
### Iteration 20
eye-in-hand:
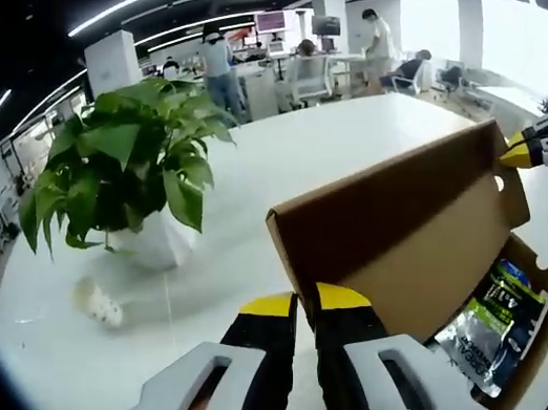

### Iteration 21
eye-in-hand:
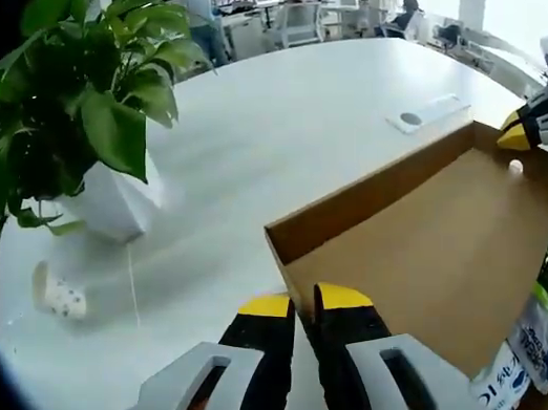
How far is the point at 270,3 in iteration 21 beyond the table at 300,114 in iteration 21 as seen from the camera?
1.69 m behind.
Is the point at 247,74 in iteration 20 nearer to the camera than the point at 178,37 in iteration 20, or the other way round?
The point at 247,74 in iteration 20, it seems.

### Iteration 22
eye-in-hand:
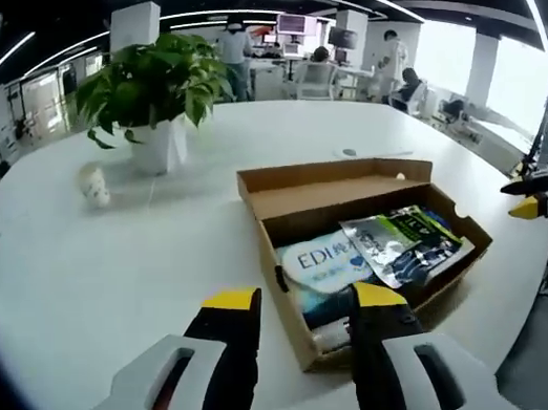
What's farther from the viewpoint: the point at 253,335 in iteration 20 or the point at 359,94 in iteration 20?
That would be the point at 359,94 in iteration 20.
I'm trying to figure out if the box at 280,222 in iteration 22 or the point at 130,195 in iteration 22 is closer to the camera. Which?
That's the box at 280,222 in iteration 22.

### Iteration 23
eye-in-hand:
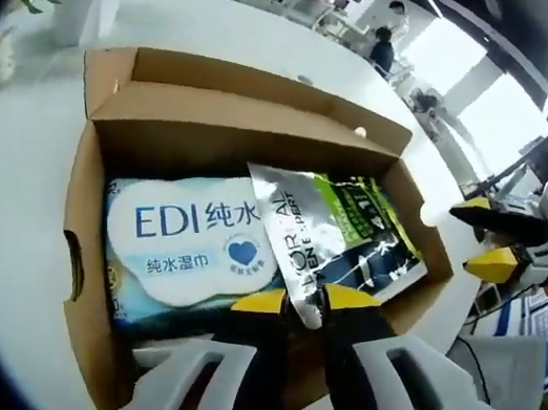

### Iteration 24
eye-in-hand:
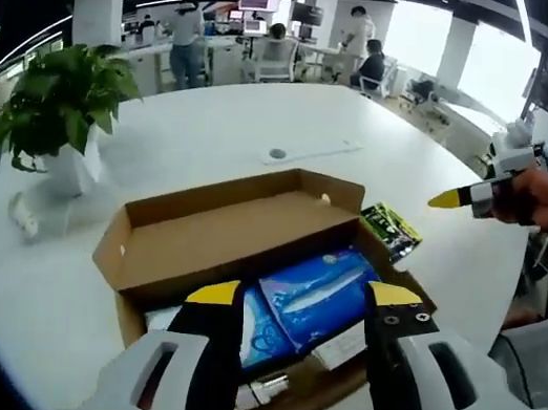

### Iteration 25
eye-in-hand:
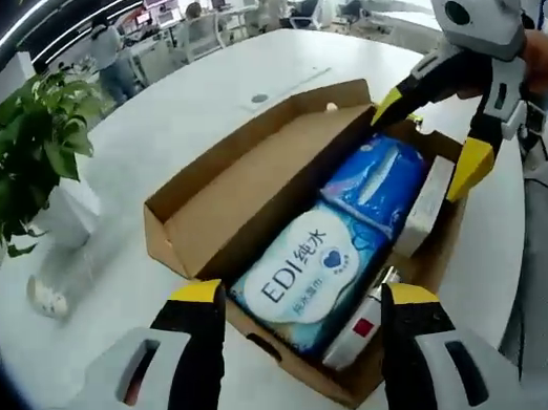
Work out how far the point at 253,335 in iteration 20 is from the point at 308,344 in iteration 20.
That's roughly 0.21 m.
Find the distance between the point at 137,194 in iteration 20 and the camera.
Around 0.24 m.
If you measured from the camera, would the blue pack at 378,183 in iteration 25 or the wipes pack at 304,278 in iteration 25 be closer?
The wipes pack, I think.
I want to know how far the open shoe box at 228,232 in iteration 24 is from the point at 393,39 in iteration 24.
Straight line: 6.01 m.
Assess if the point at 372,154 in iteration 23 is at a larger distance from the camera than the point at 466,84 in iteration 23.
No.
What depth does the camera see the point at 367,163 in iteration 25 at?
About 0.23 m.
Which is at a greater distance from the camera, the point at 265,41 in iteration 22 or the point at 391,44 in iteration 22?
The point at 265,41 in iteration 22, I'd say.
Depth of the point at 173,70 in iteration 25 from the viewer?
Around 2.36 m.
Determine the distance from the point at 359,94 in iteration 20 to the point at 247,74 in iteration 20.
Looks like 2.00 m.
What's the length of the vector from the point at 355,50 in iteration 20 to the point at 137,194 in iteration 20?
It's about 6.95 m.
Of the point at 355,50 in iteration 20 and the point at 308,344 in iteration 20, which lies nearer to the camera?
The point at 308,344 in iteration 20 is nearer the lens.
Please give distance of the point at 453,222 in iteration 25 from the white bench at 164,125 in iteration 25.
Estimated: 0.58 m.
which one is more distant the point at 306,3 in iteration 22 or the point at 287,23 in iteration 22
Looks like the point at 306,3 in iteration 22.
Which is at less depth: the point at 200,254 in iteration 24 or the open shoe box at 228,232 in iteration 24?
It's the point at 200,254 in iteration 24.
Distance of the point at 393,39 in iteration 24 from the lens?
About 3.70 m.
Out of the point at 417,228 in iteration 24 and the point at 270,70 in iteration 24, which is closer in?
I'd say the point at 417,228 in iteration 24.
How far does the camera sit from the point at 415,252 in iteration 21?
Approximately 0.14 m.
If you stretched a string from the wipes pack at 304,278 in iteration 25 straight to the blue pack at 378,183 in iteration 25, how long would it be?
Estimated: 0.13 m.
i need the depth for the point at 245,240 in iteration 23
Approximately 0.13 m.
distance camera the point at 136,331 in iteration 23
About 0.09 m from the camera.
